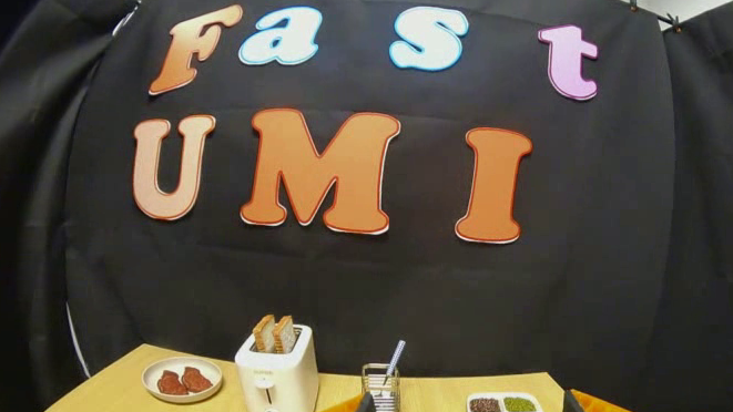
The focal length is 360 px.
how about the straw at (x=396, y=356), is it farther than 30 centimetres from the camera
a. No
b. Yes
b
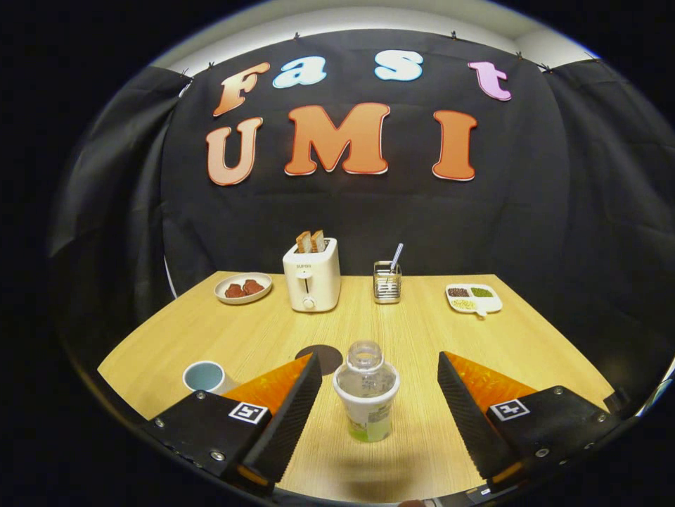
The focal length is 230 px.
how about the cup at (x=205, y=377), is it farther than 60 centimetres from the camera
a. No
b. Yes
a
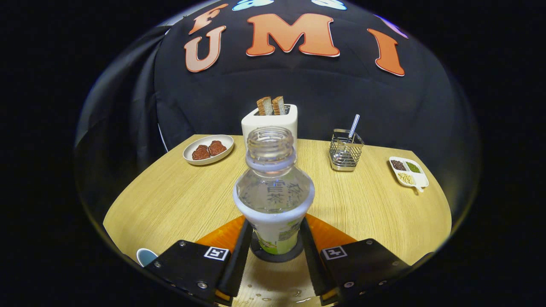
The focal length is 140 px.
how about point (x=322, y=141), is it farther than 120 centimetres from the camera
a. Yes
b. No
b
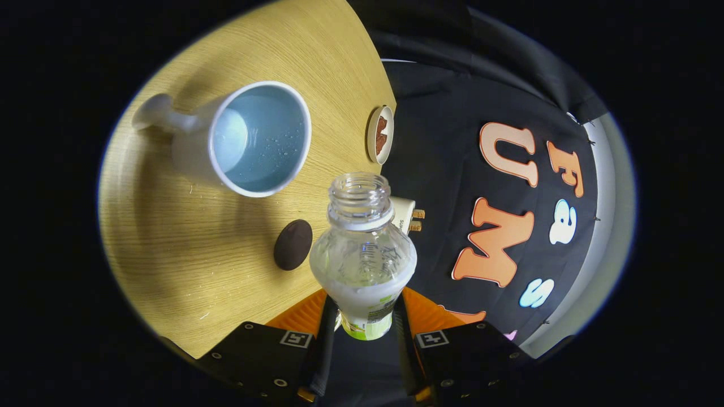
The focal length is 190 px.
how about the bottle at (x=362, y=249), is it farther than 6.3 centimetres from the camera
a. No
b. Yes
b
